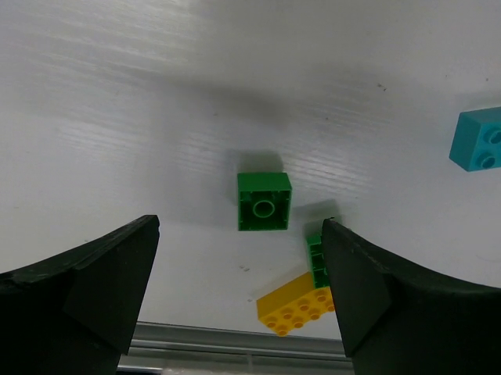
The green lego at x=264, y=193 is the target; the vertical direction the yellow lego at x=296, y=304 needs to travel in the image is up.
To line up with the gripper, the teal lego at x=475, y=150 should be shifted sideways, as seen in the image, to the left.
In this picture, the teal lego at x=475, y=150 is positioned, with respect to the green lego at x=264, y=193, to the right.
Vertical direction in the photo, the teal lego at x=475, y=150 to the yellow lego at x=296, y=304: down.
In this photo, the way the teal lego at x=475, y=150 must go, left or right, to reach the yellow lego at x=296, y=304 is left.
